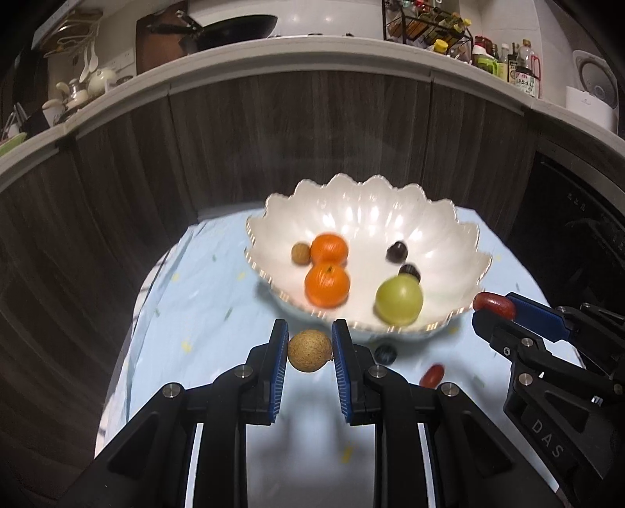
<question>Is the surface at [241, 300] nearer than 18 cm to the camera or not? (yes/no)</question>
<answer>no</answer>
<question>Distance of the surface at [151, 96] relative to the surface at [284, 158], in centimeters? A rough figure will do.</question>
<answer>I'd say 37 cm.</answer>
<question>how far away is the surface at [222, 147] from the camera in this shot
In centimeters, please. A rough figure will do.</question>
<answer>47 cm from the camera.</answer>
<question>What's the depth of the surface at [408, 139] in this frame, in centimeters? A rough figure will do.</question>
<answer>48 cm or so.</answer>
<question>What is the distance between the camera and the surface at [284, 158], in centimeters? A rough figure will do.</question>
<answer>Maybe 50 cm.</answer>
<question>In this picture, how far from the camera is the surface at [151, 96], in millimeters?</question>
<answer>It's about 349 mm away.</answer>
